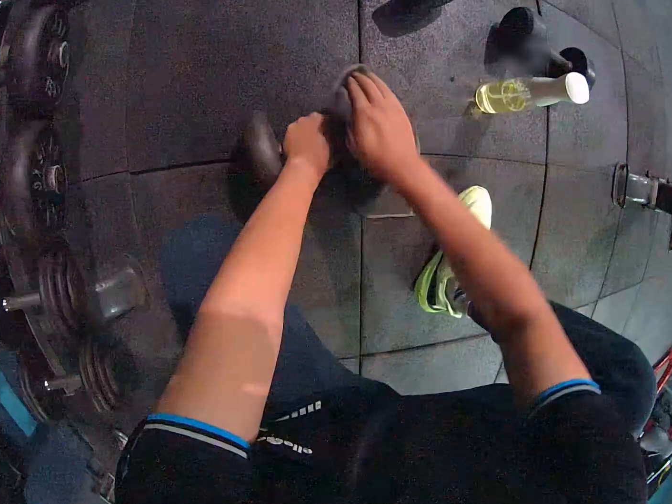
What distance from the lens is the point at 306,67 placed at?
1.561 feet

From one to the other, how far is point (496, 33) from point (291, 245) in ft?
2.183

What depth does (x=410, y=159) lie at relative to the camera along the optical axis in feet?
1.148

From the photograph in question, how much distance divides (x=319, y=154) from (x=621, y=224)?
1111 mm

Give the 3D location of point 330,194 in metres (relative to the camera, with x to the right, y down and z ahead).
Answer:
(-0.011, -0.116, 0.595)

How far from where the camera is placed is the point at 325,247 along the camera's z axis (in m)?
0.621

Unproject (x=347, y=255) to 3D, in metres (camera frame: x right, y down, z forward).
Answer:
(0.025, 0.008, 0.634)

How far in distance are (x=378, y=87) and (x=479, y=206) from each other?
0.340m

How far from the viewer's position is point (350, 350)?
71.4cm

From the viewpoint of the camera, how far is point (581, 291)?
77.8cm

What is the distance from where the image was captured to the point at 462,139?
1.840 ft

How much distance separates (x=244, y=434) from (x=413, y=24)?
708mm

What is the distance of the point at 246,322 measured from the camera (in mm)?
234

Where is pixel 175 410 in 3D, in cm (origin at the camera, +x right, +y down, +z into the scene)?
(-12.0, 11.9, 17.3)

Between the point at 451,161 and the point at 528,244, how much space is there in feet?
1.113

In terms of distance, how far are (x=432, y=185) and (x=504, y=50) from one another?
0.489 metres

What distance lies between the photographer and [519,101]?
458mm

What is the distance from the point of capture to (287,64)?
18.25 inches
